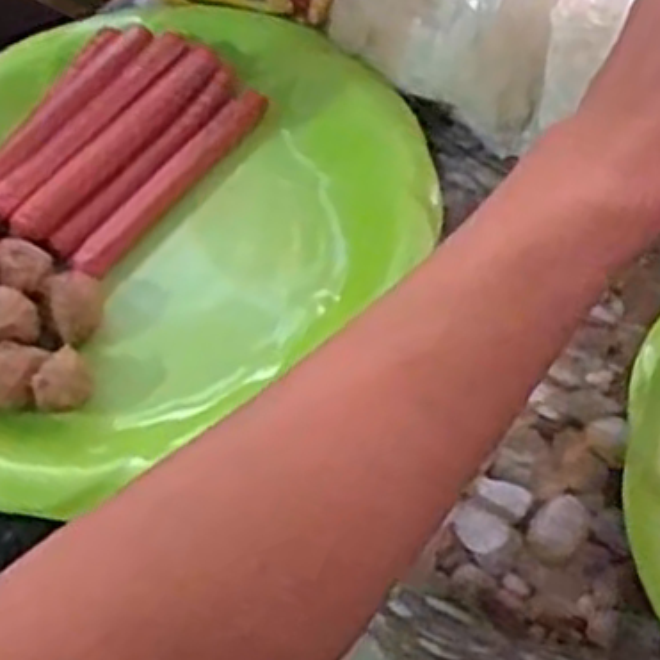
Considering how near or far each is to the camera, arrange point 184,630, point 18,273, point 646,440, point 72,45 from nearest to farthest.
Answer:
1. point 184,630
2. point 646,440
3. point 18,273
4. point 72,45

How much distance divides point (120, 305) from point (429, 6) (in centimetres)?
17.7

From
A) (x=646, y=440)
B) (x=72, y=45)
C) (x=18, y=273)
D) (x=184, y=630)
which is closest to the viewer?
(x=184, y=630)

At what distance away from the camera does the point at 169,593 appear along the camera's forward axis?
11.82 inches

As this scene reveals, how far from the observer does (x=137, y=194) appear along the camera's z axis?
1.710 ft

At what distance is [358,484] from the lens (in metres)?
0.32

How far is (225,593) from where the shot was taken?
304 mm

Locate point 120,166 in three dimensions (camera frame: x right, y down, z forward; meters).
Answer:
(-0.089, -0.070, 0.523)

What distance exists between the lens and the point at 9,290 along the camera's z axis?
1.563 feet

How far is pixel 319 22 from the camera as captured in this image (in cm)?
55.1

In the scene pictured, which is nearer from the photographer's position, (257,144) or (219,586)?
(219,586)

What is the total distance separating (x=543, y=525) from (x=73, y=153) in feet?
0.81

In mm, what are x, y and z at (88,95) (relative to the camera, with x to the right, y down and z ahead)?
(-104, -102, 528)

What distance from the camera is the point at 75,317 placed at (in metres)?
0.49

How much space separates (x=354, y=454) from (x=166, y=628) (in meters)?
0.06

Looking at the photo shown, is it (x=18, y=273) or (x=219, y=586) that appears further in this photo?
(x=18, y=273)

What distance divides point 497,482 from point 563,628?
0.06 m

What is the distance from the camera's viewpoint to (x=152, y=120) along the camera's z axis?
20.85 inches

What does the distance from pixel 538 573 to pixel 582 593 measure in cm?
1.7

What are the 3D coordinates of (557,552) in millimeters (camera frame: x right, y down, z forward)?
(81, 78, 435)

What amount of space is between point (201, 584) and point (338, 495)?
3.9cm

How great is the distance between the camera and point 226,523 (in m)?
0.31

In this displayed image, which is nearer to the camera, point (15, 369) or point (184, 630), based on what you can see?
point (184, 630)
